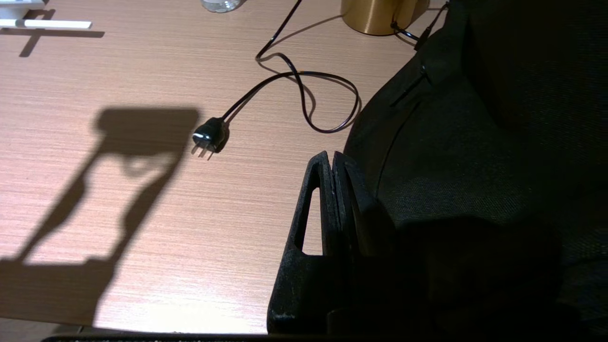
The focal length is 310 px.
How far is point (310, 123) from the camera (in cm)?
38.3
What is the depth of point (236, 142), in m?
0.372
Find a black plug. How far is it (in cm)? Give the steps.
Pixel: (210, 136)
Edges: (198, 127), (221, 149)
Apparent size = √((221 - 198)² + (149 - 127)²) = 32 px
Real size ≈ 3.7 cm
Depth = focal length · real size / apparent size = 310 · 3.7 / 32 = 35.8 cm
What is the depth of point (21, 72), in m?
0.429
